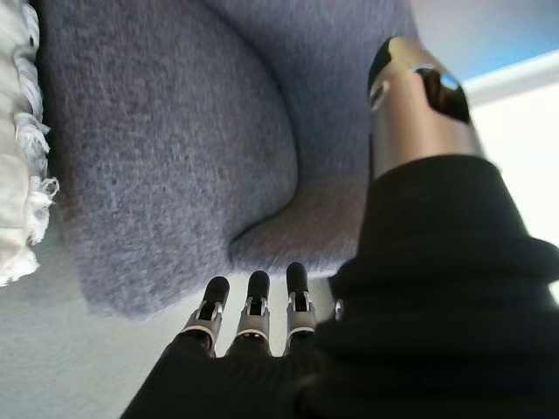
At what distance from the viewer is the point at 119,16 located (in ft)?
1.232

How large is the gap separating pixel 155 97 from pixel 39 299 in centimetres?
50.1

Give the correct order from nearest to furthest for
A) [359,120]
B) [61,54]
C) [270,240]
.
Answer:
[61,54]
[270,240]
[359,120]

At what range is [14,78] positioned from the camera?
30.5 centimetres

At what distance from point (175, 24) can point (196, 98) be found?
0.125 m

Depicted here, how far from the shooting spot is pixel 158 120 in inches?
15.82

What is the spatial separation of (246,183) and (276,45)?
39.5cm

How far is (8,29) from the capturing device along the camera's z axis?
30.4 cm

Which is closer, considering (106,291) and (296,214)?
(106,291)

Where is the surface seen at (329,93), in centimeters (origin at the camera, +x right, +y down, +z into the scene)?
(14.7, -34.3, 76.8)

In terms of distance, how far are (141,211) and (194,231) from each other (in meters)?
0.088

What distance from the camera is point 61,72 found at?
340 mm

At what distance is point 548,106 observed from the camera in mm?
1149

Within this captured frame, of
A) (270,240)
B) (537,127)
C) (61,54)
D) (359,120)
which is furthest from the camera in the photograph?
(537,127)

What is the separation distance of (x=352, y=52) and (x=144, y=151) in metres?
0.610

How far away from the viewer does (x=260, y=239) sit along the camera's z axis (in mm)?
500

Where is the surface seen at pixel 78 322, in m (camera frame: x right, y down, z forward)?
(-0.455, 0.248, 0.612)

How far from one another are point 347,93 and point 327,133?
11.6 centimetres

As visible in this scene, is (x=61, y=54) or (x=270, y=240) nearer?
(x=61, y=54)

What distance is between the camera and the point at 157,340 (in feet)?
2.489

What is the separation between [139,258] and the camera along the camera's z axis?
0.359 m

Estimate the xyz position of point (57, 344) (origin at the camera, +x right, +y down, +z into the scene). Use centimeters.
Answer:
(-47.1, 27.9, 57.1)

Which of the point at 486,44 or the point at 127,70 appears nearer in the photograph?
the point at 127,70
